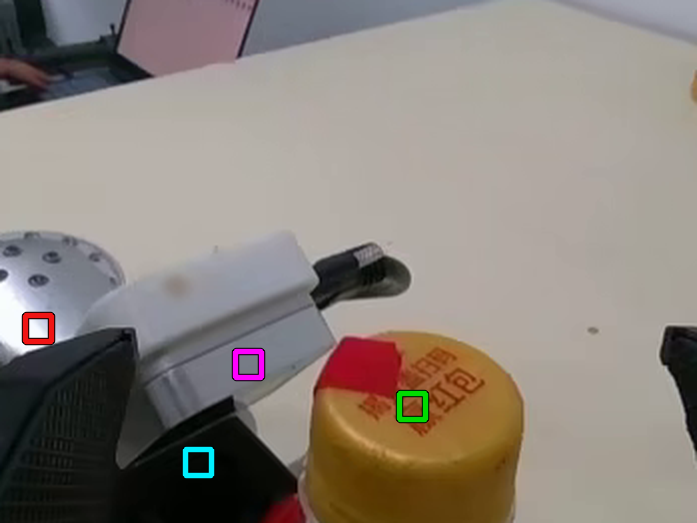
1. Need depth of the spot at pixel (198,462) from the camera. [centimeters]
Approx. 17.7 cm.
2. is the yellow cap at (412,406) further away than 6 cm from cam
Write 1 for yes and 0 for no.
1
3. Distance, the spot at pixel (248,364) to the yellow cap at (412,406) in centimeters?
Approx. 4.9 cm.
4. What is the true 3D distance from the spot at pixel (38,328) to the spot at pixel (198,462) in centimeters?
Approx. 5.8 cm.
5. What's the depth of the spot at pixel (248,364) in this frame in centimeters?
Approx. 14.2 cm.
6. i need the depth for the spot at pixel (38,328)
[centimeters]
Approx. 19.9 cm.
